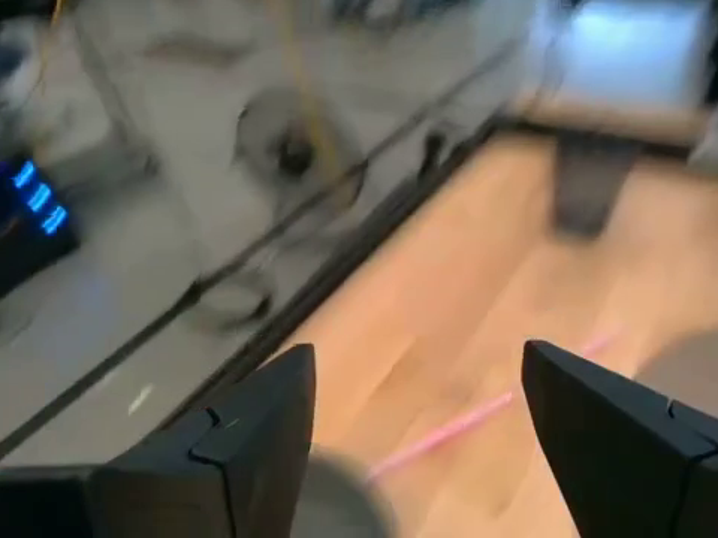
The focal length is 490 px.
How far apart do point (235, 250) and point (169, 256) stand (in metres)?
0.323

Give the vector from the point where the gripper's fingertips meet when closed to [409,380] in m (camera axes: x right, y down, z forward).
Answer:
(0.032, 0.080, 0.325)

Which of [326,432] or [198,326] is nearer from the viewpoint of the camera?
[326,432]

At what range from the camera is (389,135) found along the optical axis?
8.410 feet

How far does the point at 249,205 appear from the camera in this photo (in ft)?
8.107

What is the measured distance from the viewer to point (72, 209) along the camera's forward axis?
2672 mm

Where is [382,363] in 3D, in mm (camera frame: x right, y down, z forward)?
(22, 89, 452)

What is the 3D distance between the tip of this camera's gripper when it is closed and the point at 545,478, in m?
0.301

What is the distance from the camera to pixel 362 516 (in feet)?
1.149

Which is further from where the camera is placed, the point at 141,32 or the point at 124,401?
the point at 141,32

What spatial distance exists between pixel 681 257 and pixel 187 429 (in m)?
0.554

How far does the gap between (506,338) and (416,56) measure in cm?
340.6

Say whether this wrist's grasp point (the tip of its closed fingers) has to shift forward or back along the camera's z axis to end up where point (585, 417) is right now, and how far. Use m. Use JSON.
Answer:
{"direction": "back", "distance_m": 0.029}

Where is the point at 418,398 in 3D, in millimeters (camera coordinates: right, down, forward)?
(51, 112, 418)

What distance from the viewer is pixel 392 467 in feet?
1.233

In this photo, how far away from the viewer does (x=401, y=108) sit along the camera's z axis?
2.813m

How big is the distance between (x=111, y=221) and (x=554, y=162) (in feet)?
8.119

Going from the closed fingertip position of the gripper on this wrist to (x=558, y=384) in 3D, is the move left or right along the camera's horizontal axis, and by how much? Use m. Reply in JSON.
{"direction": "right", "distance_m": 0.024}

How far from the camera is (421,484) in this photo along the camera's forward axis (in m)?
0.361

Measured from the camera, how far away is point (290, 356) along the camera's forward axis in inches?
3.89

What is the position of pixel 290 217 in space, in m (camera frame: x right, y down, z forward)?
(-0.327, -0.249, 2.367)

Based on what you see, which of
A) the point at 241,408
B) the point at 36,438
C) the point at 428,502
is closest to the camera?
the point at 241,408

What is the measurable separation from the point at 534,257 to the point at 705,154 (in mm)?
291

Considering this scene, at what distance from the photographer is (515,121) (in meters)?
0.742

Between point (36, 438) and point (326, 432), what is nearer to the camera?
point (326, 432)

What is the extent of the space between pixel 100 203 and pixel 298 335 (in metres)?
2.651

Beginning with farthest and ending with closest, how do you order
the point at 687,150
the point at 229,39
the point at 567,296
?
1. the point at 229,39
2. the point at 687,150
3. the point at 567,296
